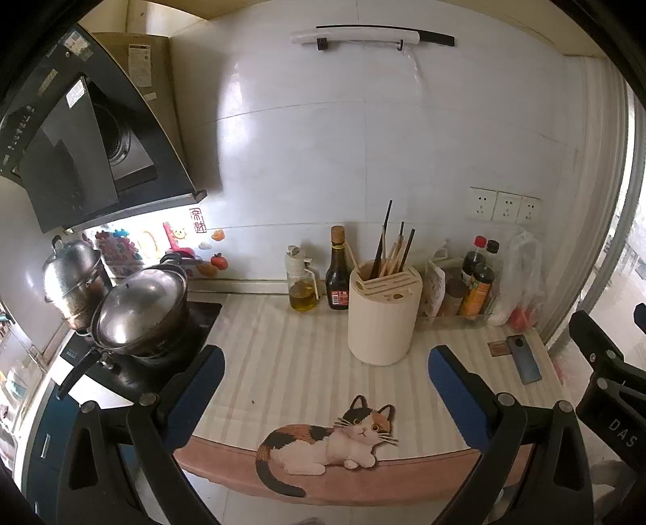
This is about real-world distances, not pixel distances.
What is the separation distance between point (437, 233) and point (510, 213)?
21.8 cm

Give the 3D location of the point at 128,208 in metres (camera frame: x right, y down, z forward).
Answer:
(-0.511, -0.168, 0.481)

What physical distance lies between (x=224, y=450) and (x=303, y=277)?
42.9cm

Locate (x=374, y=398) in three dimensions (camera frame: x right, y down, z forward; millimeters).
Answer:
(101, 250, 442)

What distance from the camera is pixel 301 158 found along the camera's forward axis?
0.48m

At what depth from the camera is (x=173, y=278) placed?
57.3 cm

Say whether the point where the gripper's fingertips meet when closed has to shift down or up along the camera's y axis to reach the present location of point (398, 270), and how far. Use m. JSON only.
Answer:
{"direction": "up", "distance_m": 0.041}

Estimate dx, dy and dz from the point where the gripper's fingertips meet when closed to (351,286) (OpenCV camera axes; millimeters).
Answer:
(49, -12, 306)

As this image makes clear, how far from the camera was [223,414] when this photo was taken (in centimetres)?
41.8

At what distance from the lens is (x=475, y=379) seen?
3.06 inches

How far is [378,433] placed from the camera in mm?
378

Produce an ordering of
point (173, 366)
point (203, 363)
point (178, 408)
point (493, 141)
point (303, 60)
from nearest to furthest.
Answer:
1. point (178, 408)
2. point (203, 363)
3. point (303, 60)
4. point (493, 141)
5. point (173, 366)

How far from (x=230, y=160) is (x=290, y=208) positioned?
0.606 ft

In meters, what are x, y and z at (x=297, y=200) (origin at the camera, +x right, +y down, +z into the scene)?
(-0.060, -0.167, 0.548)

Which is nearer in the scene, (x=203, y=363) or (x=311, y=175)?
(x=203, y=363)

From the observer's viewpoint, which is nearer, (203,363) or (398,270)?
(203,363)

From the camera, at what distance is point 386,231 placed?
57.3 centimetres

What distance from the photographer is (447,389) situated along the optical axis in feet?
0.29

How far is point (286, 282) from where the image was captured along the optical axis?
2.280 ft

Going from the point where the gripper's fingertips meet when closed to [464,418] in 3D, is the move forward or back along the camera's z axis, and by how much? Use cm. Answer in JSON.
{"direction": "back", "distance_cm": 6.0}

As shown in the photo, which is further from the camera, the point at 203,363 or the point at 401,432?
the point at 401,432

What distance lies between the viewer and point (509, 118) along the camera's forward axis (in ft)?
1.15

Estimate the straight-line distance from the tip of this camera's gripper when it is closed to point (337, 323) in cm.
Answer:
48.9

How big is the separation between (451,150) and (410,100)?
13.9cm

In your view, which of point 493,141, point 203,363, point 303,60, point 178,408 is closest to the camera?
point 178,408

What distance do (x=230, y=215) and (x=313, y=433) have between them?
53.0cm

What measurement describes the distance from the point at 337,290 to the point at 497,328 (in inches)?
17.75
